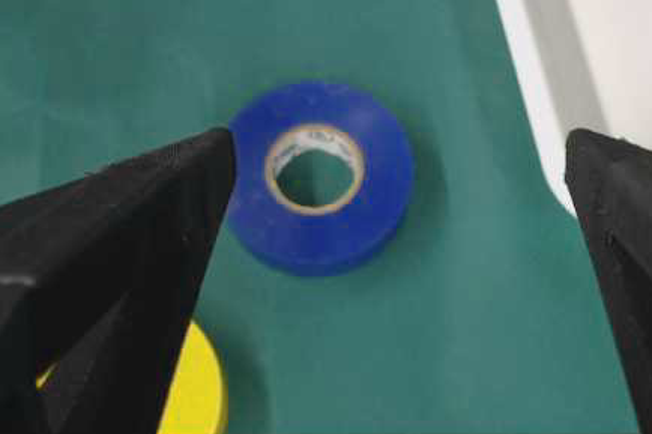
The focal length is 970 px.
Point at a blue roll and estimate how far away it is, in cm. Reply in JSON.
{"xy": [335, 119], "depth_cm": 37.9}
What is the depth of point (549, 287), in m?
0.37
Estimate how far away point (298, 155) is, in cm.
38.8
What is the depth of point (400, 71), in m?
0.41
